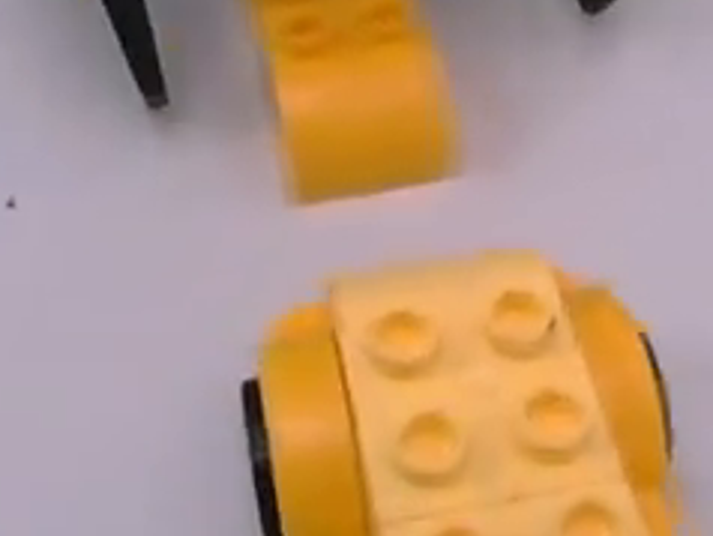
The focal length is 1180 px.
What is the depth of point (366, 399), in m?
0.154
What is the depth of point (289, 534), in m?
0.161
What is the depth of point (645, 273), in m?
0.216
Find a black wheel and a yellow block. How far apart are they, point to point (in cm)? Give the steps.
Black wheel: at (253, 396), depth ≈ 17.0 cm
Yellow block: at (366, 121), depth ≈ 22.2 cm
Gap across the image ≈ 4.6 cm
Depth gap = 22.2 − 17.0 = 5.2 cm
Straight-line distance = √(gap across the image² + depth gap²) = √(4.6² + 5.2²) = 6.9 cm
